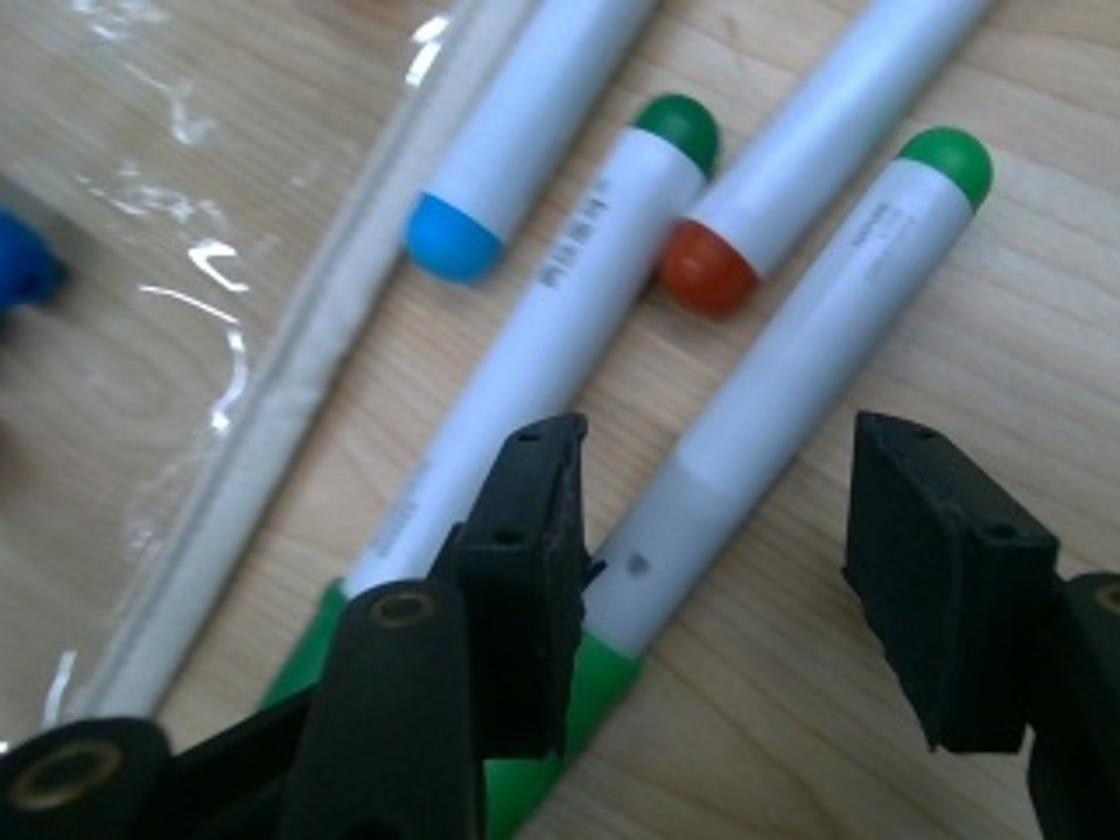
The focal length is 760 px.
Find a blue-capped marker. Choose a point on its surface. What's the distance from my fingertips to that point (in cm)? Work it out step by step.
Where the fingertips would meet: pixel (713, 464), depth ≈ 11.2 cm
Blue-capped marker: pixel (512, 138), depth ≈ 11.5 cm
Forward = object depth - fingertip depth = 11.5 - 11.2 = 0.3 cm
Right of the fingertips ≈ -3.0 cm
Down from the fingertips ≈ -4.9 cm
Straight-line distance = √(forward² + right² + down²) = √(0.3² + (-3.0)² + (-4.9)²) = 5.8 cm
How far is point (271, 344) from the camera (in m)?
0.13
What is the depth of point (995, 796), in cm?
11.1
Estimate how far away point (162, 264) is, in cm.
13.4
